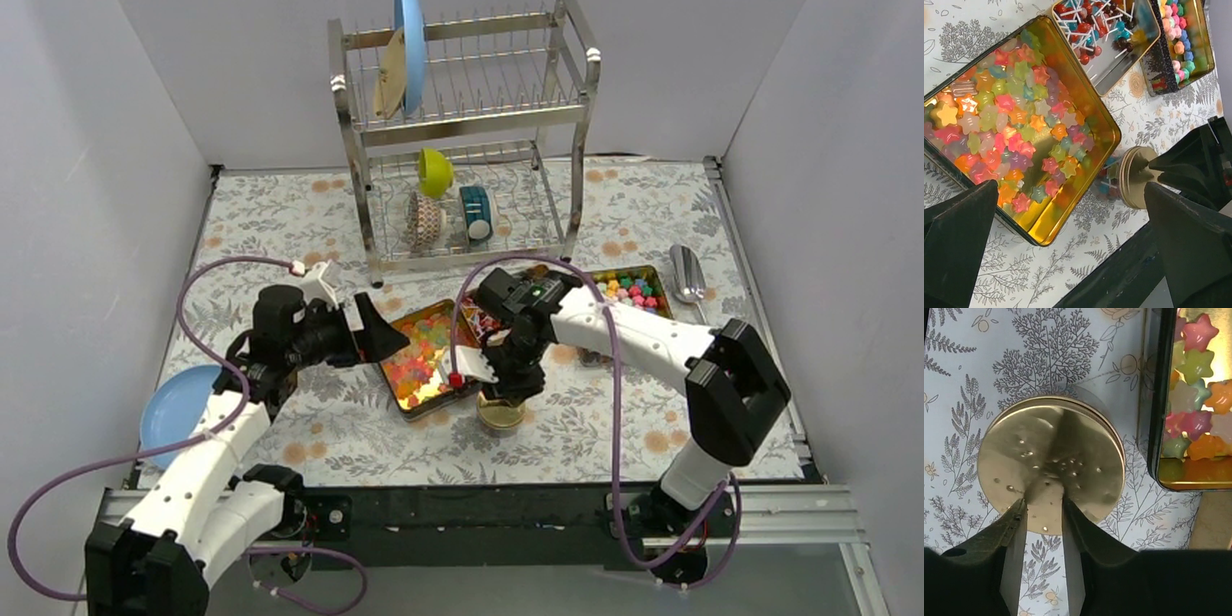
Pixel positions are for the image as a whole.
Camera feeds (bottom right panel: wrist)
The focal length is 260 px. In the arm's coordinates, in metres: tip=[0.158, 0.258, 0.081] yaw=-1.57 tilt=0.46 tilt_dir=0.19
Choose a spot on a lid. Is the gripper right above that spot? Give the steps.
Lid: at (1053, 457)
Spot straight below the gripper: (1044, 502)
Gap right in the image: about 0.005 m
Gap up in the image: about 0.028 m
Image right, in the arm's axes = (cos(yaw), sin(yaw)) = (cos(-1.57), sin(-1.57)) = (0.001, -1.000)
Image up, in the arm's axes = (-sin(yaw), cos(yaw)) = (1.000, 0.001)
Move = gap right * image right + gap up * image up = 0.005 * (0.001, -1.000) + 0.028 * (1.000, 0.001) = (0.028, -0.005) m
New position = tip + move = (0.158, 0.258) + (0.028, -0.005) = (0.186, 0.253) m
Distance to move = sqrt(0.028^2 + (-0.005)^2) = 0.028 m
Lined up (within 0.02 m)? 0.028 >= 0.02, so no
